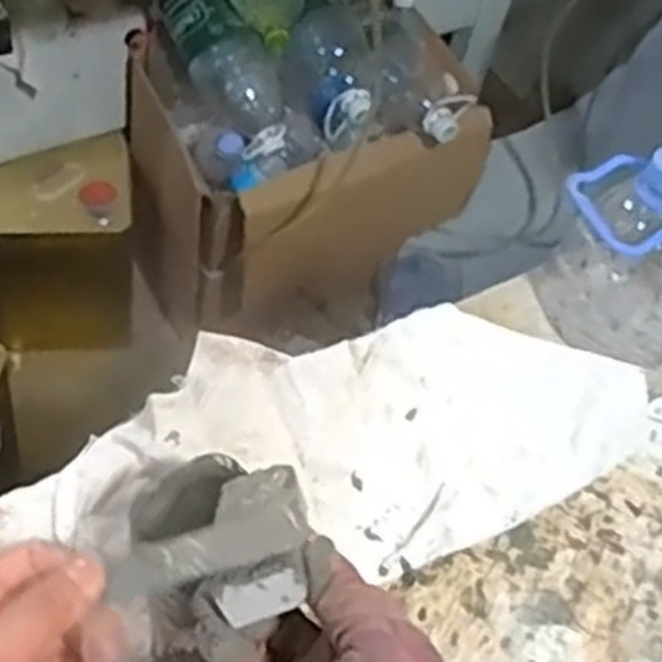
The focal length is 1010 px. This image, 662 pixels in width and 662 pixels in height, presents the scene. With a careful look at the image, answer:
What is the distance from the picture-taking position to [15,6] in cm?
124.9

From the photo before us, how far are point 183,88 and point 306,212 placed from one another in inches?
10.25

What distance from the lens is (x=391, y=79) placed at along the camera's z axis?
4.725 ft

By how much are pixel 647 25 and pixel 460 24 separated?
319 mm

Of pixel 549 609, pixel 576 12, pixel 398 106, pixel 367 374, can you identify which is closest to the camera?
pixel 549 609

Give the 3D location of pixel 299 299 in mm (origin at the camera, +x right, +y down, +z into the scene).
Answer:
(-49, -49, 1527)

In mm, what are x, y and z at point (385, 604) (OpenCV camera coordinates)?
(19, 96, 362)

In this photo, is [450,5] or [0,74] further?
[450,5]

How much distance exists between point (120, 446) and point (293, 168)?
0.835 m

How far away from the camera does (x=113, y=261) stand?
1.601 m

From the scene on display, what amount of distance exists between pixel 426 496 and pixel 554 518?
73 millimetres

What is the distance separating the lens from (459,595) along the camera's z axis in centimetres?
53.6

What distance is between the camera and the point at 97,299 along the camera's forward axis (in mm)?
1654

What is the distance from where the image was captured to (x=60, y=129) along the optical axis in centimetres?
151.0

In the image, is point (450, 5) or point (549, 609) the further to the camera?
point (450, 5)

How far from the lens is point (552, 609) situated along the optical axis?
1.777ft

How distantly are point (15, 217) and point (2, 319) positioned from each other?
0.243 metres

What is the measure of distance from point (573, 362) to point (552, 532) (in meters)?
0.101

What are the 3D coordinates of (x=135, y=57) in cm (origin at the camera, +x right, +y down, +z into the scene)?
(-28.1, -39.5, 141.9)

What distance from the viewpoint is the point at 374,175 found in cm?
139.6

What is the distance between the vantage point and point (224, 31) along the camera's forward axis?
1279mm

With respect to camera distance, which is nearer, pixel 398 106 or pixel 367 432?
pixel 367 432

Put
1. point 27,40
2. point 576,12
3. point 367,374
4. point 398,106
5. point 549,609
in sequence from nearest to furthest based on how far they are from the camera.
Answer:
point 549,609 → point 367,374 → point 27,40 → point 398,106 → point 576,12
